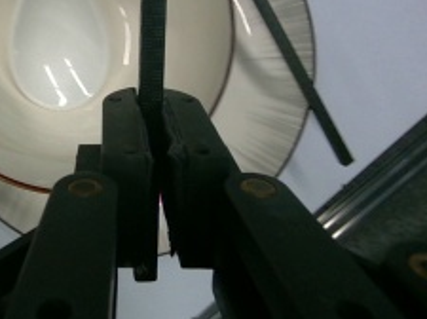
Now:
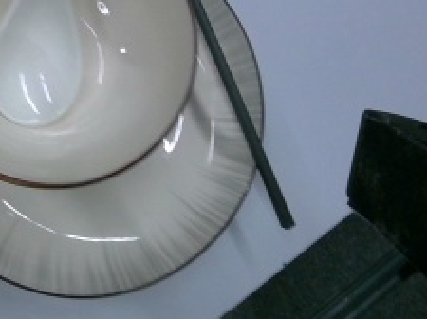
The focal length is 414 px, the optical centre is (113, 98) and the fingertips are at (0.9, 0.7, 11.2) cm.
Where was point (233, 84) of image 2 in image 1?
[275, 19]
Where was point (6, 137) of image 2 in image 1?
[38, 124]
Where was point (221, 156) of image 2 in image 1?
[269, 98]
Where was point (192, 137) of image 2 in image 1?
[240, 84]
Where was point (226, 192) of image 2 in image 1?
[279, 137]
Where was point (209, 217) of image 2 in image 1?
[264, 164]
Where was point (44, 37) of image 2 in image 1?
[62, 14]
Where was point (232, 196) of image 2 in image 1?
[286, 141]
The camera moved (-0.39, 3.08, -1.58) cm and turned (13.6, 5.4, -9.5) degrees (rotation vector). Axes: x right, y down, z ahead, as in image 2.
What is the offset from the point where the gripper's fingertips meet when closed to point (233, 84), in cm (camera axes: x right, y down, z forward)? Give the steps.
Match in image 1: (275, 19)
Lens distortion: small
Without the rotation = (275, 19) rotated by (-13.6, -5.4, 9.5) degrees = (233, 142)
Shift in y = 142 - 84 = 58 px
Pixels from centre = 142 - 98 = 44 px
Depth = (focal length × move down - pixels from centre × move ahead) / shift = (414 × 3.08 - 44 × (-1.58)) / 58 = (1275.12 - (-69.52)) / 58 = 1344.64 / 58 = 23.2 cm
Right of the camera = (x - centre x) × depth / focal length = (233 - 113) × 23.2 / 414 = 6.7 cm
Down from the camera = (y - centre y) × depth / focal length = (84 - 98) × 23.2 / 414 = -0.8 cm
From the fingertips = (right, down, depth) - fingertips = (6.7, -0.8, 23.2) - (0.9, 0.7, 11.2) = (5.8, -1.5, 12.0) cm
If I closed now, would that point be between the fingertips? no
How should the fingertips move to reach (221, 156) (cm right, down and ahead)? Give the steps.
Match in image 1: (269, 98)
Lens distortion: small
Without the rotation = (269, 98) rotated by (-13.6, -5.4, 9.5) degrees = (220, 219)
Shift in y = 219 - 156 = 63 px
Pixels from centre = 219 - 98 = 121 px
Depth = (focal length × move down - pixels from centre × move ahead) / shift = (414 × 3.08 - 121 × (-1.58)) / 63 = (1275.12 - (-191.18)) / 63 = 1466.3 / 63 = 23.3 cm
Right of the camera = (x - centre x) × depth / focal length = (221 - 113) × 23.3 / 414 = 6.1 cm
Down from the camera = (y - centre y) × depth / focal length = (156 - 98) × 23.3 / 414 = 3.3 cm
From the fingertips = (right, down, depth) - fingertips = (6.1, 3.3, 23.3) - (0.9, 0.7, 11.2) = (5.2, 2.6, 12.1) cm
If I closed now, would that point be between the fingertips? no
